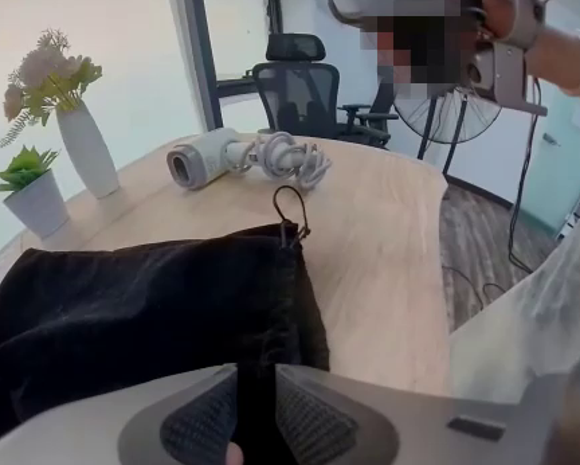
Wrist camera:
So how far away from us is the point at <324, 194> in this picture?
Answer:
Along the camera's viewing axis, the point at <324, 194> is 28.3 cm out.
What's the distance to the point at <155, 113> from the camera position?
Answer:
The range from the camera to the point at <155, 113> is 83.9 cm.
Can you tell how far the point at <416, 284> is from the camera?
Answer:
The point at <416, 284> lies at roughly 17.0 cm from the camera.
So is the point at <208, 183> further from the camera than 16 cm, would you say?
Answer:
yes
